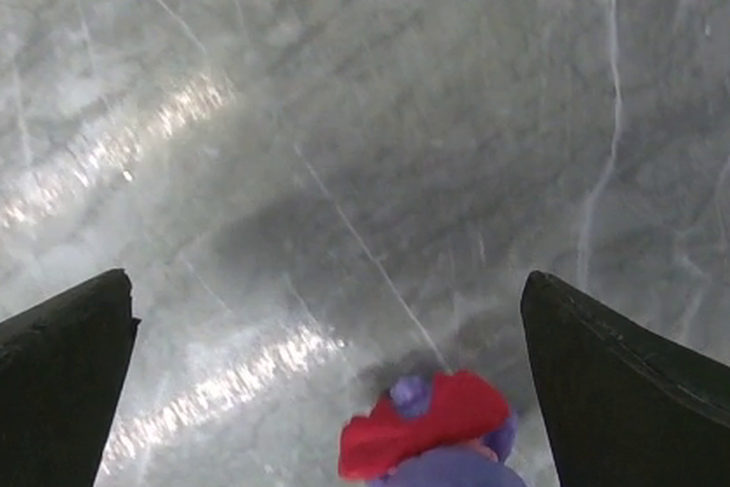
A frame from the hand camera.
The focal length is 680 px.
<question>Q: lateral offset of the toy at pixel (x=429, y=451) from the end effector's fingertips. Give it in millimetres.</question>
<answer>right: 24mm</answer>
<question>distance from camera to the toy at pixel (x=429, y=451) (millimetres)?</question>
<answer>about 161mm</answer>
